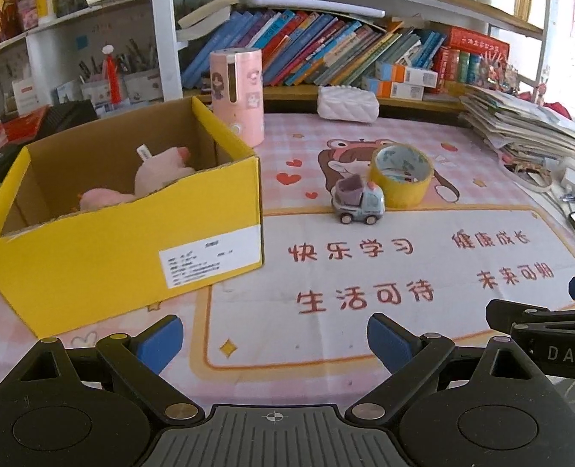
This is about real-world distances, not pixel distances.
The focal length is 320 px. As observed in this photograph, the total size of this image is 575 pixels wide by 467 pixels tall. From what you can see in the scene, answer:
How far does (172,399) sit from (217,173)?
17.7 cm

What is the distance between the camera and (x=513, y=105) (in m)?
0.468

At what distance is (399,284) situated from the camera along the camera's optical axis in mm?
288

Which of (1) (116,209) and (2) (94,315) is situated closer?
(1) (116,209)

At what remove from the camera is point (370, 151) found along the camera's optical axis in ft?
1.681

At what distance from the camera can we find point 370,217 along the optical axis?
1.144 feet

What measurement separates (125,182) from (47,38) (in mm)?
669

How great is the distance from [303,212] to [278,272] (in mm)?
99

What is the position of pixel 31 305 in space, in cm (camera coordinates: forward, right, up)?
(19.3, -20.8, -5.7)

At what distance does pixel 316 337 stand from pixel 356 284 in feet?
0.226

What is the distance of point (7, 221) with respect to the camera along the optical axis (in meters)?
0.206

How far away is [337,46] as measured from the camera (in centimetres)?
63.6

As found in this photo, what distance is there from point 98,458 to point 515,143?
0.721 meters

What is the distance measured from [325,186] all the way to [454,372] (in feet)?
1.154

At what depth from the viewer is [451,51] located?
662mm

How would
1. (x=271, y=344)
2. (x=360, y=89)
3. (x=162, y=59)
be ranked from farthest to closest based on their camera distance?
(x=360, y=89) → (x=162, y=59) → (x=271, y=344)

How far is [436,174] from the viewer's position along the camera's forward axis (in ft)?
1.513

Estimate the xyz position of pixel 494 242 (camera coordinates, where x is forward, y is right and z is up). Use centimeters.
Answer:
(33.9, 25.8, -0.9)

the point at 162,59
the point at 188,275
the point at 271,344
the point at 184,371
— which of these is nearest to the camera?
the point at 184,371

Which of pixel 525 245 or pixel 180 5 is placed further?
pixel 180 5

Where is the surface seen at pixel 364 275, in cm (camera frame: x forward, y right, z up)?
(29.6, 7.3, -4.0)

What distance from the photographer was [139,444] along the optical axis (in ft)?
0.150

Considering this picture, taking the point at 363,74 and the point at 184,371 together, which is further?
the point at 363,74
